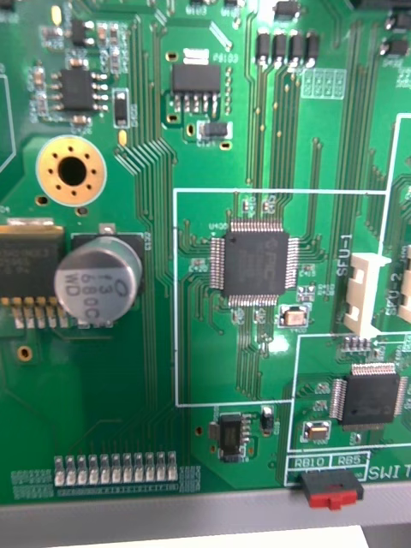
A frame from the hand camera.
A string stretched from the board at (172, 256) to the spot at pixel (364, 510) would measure 7 cm.
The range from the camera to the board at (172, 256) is 5 cm.
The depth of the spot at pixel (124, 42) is 4 cm.
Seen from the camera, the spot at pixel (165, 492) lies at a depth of 6 cm.
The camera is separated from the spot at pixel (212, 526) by 7 cm.
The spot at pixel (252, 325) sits 6 cm from the camera.
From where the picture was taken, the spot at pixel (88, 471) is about 6 cm away.
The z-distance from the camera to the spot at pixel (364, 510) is 7 cm.
